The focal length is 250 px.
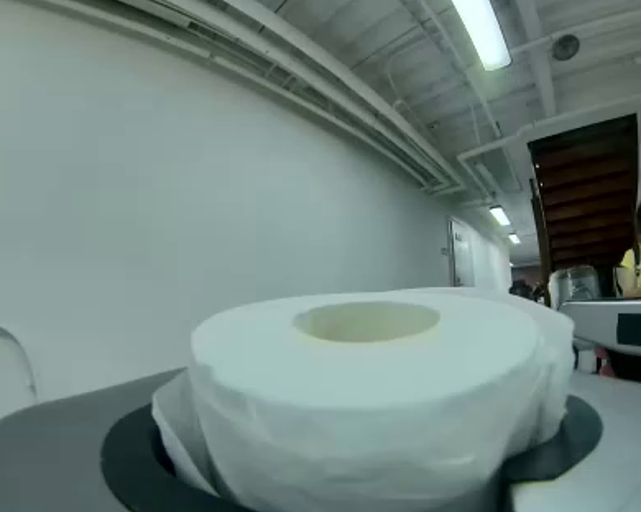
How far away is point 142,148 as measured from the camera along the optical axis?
1.21 metres

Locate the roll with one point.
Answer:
(370, 397)

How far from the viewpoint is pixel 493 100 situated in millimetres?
1919

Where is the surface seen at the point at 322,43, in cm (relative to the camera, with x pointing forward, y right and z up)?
(163.7, -4.5, 173.1)

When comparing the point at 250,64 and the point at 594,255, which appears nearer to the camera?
the point at 250,64

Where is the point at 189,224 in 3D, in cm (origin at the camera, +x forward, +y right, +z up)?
(136.4, -74.7, 17.3)

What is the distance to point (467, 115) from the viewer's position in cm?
221.5

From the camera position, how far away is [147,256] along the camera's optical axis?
1202 mm

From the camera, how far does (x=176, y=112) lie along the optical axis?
1337 millimetres

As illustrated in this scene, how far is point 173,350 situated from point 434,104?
9.885 feet

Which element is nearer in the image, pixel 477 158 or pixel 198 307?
pixel 198 307

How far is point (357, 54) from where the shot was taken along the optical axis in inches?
67.49

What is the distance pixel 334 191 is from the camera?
2.15m

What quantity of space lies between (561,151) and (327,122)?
2.97 m

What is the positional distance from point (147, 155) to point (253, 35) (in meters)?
0.98

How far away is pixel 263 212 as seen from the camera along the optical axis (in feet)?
5.53

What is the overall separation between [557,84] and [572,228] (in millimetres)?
2330

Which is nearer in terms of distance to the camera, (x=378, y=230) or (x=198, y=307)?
(x=198, y=307)
